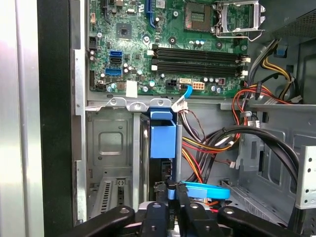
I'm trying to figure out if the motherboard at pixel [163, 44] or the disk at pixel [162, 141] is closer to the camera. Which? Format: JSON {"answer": "disk"}
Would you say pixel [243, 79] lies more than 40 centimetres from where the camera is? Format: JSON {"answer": false}
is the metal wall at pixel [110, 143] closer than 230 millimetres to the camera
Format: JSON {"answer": false}
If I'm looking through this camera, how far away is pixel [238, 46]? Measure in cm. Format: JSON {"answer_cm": 31.6}
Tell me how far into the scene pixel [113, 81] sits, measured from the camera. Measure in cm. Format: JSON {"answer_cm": 28.3}
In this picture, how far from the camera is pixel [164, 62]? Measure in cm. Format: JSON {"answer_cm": 29.1}
